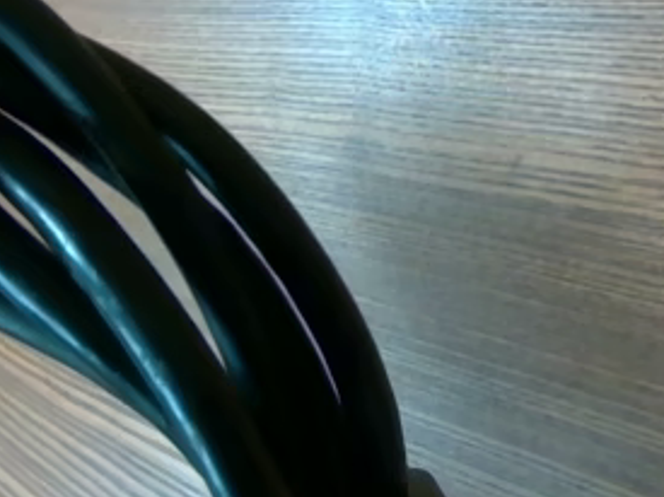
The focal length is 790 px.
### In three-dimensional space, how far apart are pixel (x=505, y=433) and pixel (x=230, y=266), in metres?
Somewhere around 0.188 metres.

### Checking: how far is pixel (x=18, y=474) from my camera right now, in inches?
Maybe 16.9 inches.

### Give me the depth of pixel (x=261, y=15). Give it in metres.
0.300 metres or so.

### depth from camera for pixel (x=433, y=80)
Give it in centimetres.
Pixel (x=433, y=80) sits about 25.9 centimetres away.

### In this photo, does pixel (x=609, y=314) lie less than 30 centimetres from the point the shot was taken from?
yes

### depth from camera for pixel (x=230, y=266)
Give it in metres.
The depth is 0.088 metres.

